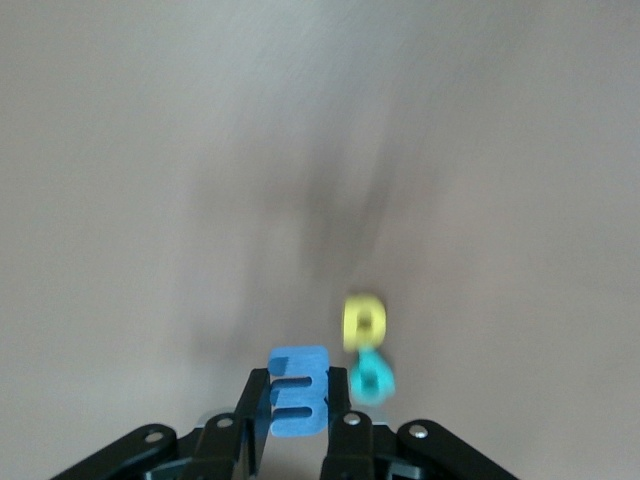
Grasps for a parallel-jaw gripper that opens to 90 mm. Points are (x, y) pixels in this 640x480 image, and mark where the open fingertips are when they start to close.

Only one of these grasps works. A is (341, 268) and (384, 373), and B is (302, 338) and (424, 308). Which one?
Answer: B

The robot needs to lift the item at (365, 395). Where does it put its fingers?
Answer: [[335, 378], [408, 373]]

